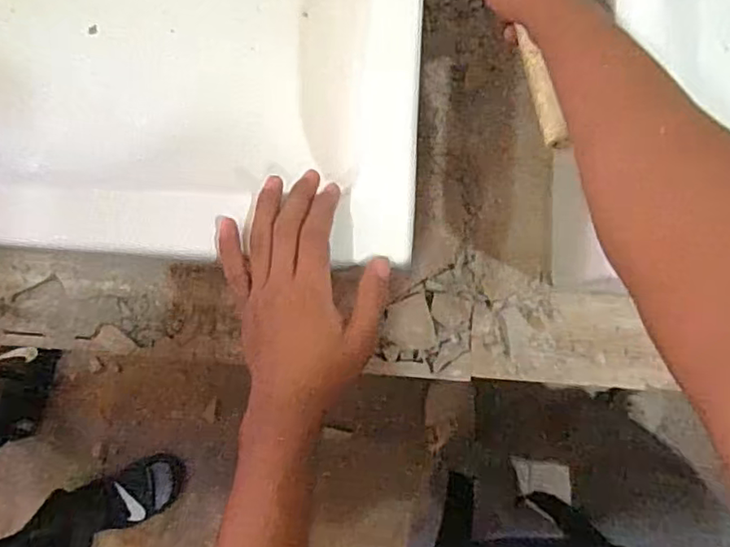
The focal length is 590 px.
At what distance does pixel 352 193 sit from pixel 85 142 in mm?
237

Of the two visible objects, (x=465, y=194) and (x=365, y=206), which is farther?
(x=465, y=194)

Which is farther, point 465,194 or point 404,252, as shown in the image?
point 465,194

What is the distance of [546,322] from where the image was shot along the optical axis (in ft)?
1.725

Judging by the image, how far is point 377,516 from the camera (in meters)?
1.314

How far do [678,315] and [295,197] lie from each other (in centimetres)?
22.5

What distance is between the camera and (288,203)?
375 millimetres

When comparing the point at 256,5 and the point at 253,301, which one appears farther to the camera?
the point at 256,5

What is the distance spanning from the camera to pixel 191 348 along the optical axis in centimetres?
54.0

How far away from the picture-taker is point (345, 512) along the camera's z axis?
52.02 inches

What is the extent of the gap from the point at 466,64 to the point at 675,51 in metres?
0.172

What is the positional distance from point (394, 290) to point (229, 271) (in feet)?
0.620

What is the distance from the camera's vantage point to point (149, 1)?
521 millimetres

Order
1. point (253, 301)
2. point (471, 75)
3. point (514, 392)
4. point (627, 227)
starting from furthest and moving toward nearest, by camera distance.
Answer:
point (514, 392), point (471, 75), point (253, 301), point (627, 227)

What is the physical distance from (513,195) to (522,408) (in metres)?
0.779

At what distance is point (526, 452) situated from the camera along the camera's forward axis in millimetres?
1178

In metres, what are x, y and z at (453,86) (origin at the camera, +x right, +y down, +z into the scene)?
(0.081, -0.174, 0.545)

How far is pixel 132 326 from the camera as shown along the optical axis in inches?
21.41

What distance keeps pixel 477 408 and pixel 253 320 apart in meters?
0.968

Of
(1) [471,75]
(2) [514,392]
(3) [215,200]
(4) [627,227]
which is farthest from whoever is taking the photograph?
(2) [514,392]

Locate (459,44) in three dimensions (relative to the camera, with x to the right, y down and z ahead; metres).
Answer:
(0.088, -0.216, 0.552)

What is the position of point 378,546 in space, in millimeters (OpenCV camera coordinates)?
(25, 581, 1302)

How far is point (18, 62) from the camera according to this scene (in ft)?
1.654
